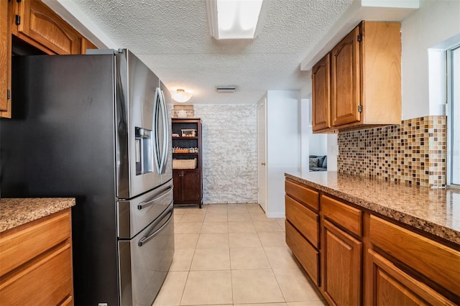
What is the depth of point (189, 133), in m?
4.230
